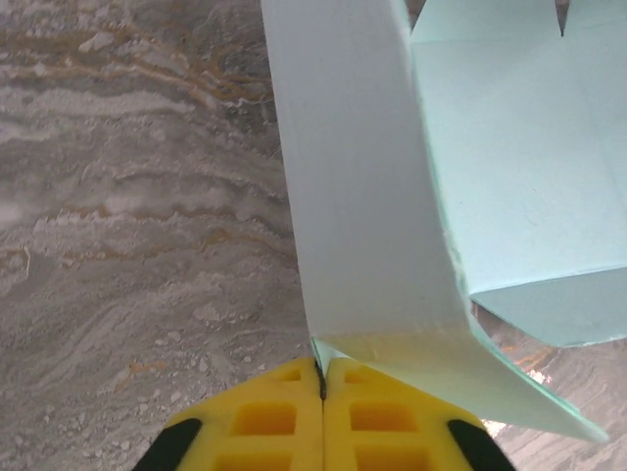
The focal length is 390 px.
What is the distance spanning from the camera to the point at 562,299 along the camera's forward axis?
17.4 cm

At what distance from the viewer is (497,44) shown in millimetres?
193

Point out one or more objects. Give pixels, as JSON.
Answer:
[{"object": "paper box", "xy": [362, 196]}]

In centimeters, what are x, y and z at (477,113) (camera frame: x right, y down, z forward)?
(7.9, -6.1, 18.9)

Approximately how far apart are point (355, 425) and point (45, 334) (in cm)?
14.4

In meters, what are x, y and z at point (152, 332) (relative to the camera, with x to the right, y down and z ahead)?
(-0.069, 0.040, 0.160)

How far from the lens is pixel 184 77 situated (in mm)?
189

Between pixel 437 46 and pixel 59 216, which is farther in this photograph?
pixel 437 46

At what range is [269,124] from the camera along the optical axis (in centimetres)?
19.0

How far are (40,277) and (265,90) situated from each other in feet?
0.433

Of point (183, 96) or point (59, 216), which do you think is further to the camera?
point (183, 96)

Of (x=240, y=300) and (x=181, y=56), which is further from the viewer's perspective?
(x=181, y=56)

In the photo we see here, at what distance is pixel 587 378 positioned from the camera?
18.3 cm

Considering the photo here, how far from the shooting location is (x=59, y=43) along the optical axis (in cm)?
18.3

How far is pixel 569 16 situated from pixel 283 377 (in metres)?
0.226

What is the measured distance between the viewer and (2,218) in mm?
161

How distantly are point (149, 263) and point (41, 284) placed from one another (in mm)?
43

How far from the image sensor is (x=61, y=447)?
14.5 cm
